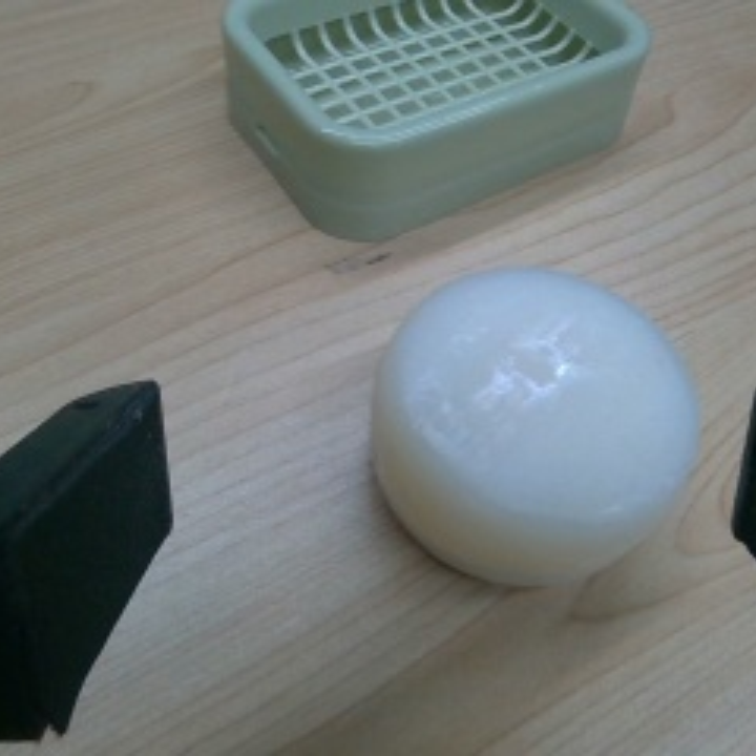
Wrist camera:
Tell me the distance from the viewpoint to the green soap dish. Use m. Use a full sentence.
The scene depth at the green soap dish is 0.182 m.
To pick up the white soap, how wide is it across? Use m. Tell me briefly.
The white soap is roughly 0.067 m across.
